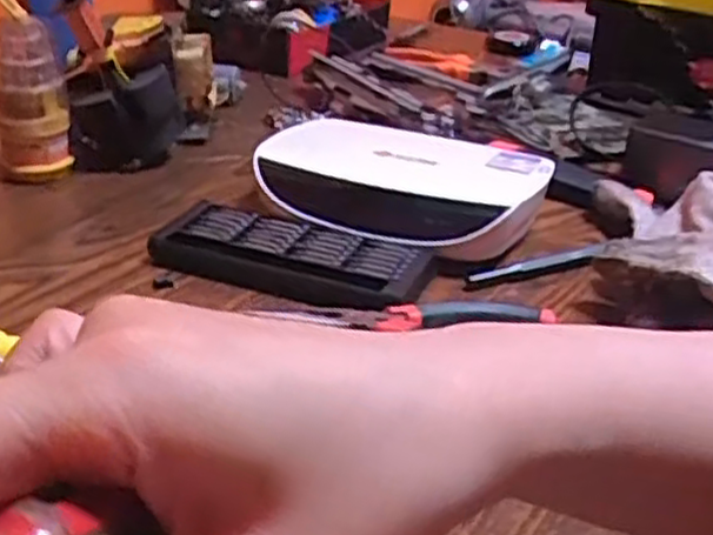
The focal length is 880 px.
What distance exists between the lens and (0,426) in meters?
0.138

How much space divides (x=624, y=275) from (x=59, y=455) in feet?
1.245

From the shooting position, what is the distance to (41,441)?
139mm

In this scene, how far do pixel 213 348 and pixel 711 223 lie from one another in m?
0.415

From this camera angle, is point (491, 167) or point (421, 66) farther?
point (421, 66)

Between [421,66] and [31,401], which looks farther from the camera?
[421,66]

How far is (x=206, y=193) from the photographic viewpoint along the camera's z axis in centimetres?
61.1

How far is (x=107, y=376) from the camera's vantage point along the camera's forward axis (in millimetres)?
142

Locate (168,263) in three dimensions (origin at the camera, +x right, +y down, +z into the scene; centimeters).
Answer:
(-10.7, -0.2, 50.3)

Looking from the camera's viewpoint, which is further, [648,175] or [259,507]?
[648,175]

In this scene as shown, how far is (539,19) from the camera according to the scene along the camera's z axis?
3.857 ft

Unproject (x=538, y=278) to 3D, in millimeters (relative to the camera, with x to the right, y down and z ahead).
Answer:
(106, 6, 512)

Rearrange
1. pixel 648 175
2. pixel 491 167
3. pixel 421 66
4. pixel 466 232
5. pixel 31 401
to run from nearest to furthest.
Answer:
pixel 31 401
pixel 466 232
pixel 491 167
pixel 648 175
pixel 421 66

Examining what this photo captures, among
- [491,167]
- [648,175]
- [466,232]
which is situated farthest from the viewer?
[648,175]

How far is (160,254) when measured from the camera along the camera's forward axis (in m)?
0.507

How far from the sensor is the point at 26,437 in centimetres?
13.9

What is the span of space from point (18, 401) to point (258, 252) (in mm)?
364

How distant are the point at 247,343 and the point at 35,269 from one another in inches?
14.95

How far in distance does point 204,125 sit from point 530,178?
10.76 inches

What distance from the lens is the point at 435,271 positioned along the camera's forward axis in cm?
50.6

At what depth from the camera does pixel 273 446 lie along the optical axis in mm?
151

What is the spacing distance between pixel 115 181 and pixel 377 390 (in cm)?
47.8

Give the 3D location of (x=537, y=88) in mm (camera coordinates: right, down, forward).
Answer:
(155, -153, 753)
